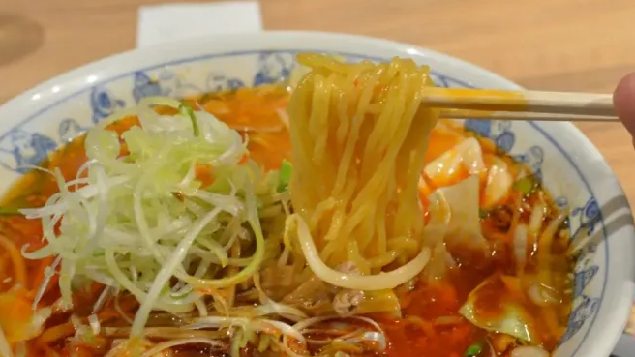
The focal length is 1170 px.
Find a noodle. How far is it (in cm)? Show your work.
Location: (361, 159)
Endpoints: (355, 64), (365, 273)
Span in pixels = √((365 − 355)² + (273 − 64)²) = 209 px
Actual span ≈ 5.8 cm
Distance = focal length × actual span / span in pixels = 1170 × 5.8 / 209 = 32.5 cm
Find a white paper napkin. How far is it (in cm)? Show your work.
Location: (196, 20)
Endpoints: (137, 26), (260, 14)
Span in pixels = √((260 − 137)² + (26 − 14)²) = 124 px
Actual span ≈ 5.0 cm
Distance = focal length × actual span / span in pixels = 1170 × 5.0 / 124 = 47.2 cm
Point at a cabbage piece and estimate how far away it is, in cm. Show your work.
Location: (500, 308)
Endpoints: (473, 288), (538, 342)
Span in pixels = √((538 − 473)² + (342 − 288)²) = 85 px
Actual span ≈ 2.3 cm
Distance = focal length × actual span / span in pixels = 1170 × 2.3 / 85 = 31.7 cm
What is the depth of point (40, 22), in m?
0.477
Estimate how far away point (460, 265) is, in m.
0.338
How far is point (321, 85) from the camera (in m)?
0.317
